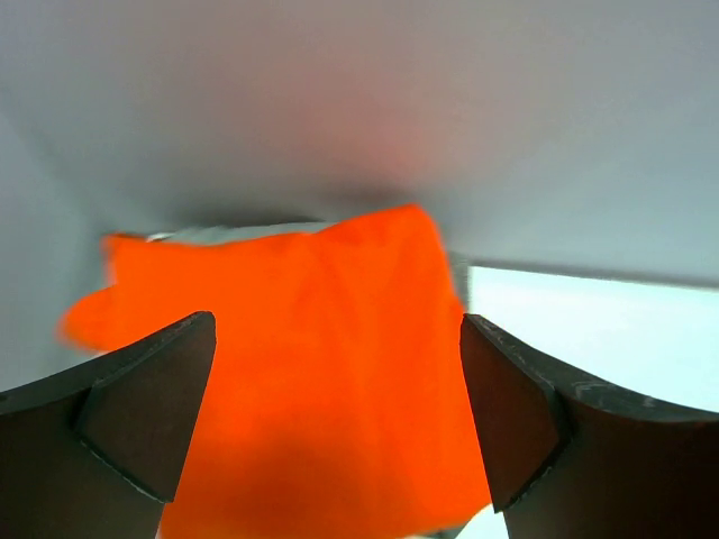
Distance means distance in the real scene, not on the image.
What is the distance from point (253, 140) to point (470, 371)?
20.0 cm

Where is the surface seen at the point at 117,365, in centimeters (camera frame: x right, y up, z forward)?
(-5.2, -2.0, 9.7)

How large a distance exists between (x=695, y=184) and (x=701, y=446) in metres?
0.346

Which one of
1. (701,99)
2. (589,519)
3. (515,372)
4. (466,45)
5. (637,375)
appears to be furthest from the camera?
(637,375)

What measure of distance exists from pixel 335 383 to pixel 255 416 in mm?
49

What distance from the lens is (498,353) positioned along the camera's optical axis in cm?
10.9

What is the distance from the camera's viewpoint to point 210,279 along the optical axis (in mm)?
279

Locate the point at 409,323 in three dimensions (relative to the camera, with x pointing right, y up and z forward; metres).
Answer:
(0.038, -0.033, 0.289)

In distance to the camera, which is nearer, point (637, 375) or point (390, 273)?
point (390, 273)

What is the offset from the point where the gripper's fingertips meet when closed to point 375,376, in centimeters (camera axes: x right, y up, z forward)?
(2.1, -4.7, 12.3)

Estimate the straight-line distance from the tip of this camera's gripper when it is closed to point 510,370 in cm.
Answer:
6.5

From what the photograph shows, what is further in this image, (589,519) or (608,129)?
(608,129)

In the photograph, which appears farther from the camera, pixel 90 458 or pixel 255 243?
pixel 255 243

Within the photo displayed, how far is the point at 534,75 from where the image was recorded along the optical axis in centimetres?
21.9

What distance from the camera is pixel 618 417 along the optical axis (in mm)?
61

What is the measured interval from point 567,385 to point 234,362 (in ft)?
0.678

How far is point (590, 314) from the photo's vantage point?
0.456 meters

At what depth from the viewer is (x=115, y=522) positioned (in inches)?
3.57

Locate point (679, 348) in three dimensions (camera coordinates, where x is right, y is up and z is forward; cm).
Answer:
(34.8, -7.9, 46.2)

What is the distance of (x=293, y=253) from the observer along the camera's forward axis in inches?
11.11

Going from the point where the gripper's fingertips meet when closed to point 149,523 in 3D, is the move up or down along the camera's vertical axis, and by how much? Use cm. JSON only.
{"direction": "down", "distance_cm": 4.3}

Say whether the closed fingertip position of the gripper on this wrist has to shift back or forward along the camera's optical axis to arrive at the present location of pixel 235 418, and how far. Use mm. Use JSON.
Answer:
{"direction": "forward", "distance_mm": 97}

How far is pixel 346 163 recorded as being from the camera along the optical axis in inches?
11.56

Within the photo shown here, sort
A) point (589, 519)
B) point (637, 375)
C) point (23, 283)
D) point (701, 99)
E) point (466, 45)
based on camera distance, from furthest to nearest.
1. point (637, 375)
2. point (23, 283)
3. point (701, 99)
4. point (466, 45)
5. point (589, 519)

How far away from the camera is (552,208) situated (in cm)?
34.4

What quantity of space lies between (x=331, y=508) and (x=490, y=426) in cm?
15.9

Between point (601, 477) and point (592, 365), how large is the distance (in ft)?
1.401
